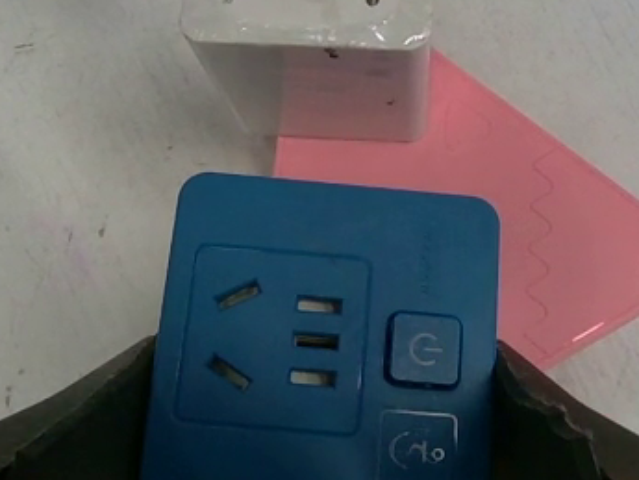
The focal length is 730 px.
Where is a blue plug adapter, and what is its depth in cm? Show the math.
Position in the image: (326, 347)
Edge pixels: (159, 337), (493, 366)
Size in the image = sqrt((493 - 159)^2 + (366 - 337)^2) = 335 px
Real size: about 5.6 cm
Distance from the camera = focal length * real size / size in the image = 730 * 5.6 / 335 = 12.2 cm
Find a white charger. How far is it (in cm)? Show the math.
Position in the image: (306, 23)
Edge pixels: (183, 27), (429, 38)
Size in the image = sqrt((429 - 183)^2 + (38 - 27)^2) = 246 px
Real size: about 5.3 cm
Distance from the camera = focal length * real size / size in the image = 730 * 5.3 / 246 = 15.7 cm
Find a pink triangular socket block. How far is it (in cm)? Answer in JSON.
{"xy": [589, 256], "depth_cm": 19.6}
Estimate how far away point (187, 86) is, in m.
0.239
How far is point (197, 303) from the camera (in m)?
0.124
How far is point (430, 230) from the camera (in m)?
0.129
